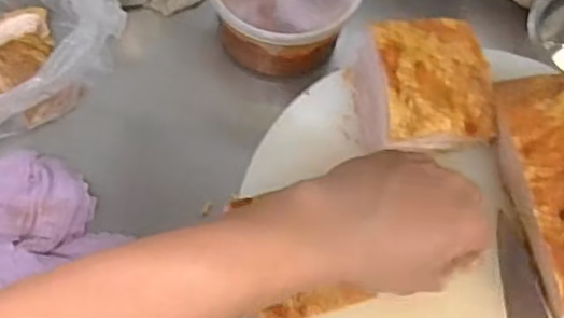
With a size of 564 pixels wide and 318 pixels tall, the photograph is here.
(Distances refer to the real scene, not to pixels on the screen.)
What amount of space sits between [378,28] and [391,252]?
0.200 metres

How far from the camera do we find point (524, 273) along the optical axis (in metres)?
0.507

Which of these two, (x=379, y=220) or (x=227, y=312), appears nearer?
(x=227, y=312)

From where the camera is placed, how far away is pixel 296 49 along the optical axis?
2.098ft

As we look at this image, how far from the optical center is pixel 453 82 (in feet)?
1.672

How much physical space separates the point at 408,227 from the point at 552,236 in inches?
5.29

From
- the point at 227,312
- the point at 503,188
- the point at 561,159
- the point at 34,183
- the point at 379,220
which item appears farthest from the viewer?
the point at 34,183

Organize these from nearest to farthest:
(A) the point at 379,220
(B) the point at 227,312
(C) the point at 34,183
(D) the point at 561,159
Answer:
(B) the point at 227,312 → (A) the point at 379,220 → (D) the point at 561,159 → (C) the point at 34,183

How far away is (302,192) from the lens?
1.235 feet

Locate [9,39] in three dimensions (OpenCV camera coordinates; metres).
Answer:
(-0.269, -0.118, 0.646)

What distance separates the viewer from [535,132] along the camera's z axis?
482 millimetres

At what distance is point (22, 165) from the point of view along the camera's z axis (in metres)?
0.588

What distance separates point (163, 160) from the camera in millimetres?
697

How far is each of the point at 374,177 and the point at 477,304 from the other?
16.4 cm

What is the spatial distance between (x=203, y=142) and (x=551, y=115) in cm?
34.9

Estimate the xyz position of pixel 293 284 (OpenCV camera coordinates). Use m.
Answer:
(0.005, 0.063, 0.354)

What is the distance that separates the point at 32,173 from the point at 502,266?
1.287 feet

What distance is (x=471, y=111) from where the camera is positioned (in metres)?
0.508

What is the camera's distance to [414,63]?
505 millimetres

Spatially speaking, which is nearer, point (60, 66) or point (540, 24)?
point (60, 66)

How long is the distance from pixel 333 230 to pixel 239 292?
0.198ft

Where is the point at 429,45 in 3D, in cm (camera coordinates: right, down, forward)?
(11.0, -8.5, 51.7)
